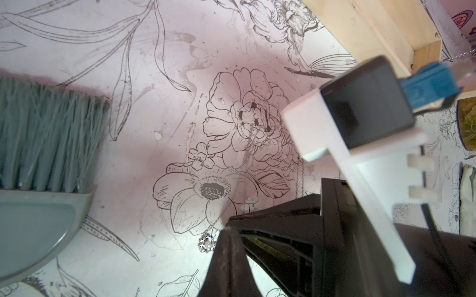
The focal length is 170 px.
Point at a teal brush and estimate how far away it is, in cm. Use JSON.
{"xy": [52, 120], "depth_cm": 10.4}
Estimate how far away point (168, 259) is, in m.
0.136
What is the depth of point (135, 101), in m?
0.133
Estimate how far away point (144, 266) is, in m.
0.128
